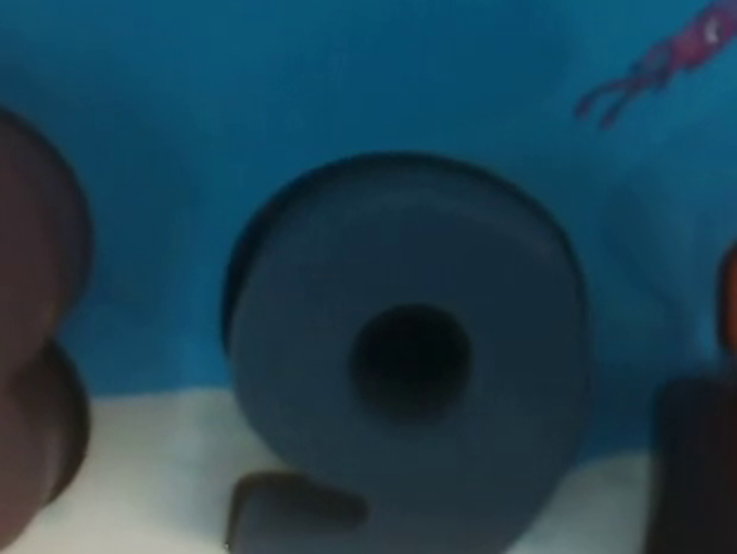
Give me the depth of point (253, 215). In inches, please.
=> 4.5
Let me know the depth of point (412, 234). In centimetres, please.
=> 10.6
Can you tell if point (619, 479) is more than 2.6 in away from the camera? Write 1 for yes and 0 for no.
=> 1
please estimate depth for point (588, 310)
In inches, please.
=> 4.5
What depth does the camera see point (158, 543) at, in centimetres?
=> 12.8
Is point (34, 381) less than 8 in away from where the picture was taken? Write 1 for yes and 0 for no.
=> 1
